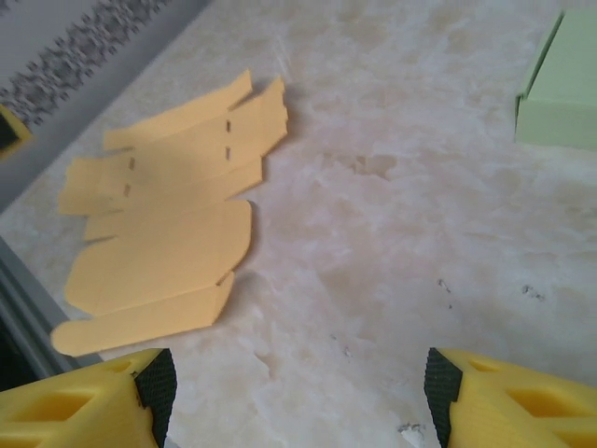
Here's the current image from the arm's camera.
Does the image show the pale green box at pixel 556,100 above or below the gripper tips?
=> above
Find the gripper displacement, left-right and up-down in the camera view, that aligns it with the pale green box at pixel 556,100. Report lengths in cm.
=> 17.9 cm to the right, 4.3 cm up
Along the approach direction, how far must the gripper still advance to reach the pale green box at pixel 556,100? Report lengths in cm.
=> 19.6 cm
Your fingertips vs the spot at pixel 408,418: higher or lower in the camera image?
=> higher
